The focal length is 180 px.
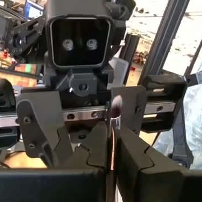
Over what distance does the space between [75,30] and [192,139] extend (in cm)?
217.4

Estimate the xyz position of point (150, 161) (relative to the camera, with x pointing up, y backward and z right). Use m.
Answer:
(-0.021, -0.063, 0.017)

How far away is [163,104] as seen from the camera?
171 mm

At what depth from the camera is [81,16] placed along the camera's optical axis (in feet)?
0.417

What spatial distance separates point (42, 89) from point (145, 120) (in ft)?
0.347

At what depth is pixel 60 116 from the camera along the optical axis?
125mm

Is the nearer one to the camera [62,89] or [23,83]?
[62,89]

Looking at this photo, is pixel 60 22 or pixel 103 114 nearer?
pixel 60 22

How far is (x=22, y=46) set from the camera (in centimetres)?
23.1

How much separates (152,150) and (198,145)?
218.3 centimetres

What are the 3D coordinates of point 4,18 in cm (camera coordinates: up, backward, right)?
(12.4, -26.6, -14.5)

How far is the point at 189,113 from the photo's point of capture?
204.4 centimetres

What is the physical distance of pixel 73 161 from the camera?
0.062m

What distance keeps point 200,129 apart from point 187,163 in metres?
1.532

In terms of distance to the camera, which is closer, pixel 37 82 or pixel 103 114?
pixel 103 114

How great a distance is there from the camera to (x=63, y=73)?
0.150m

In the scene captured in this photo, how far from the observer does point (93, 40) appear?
0.469 feet
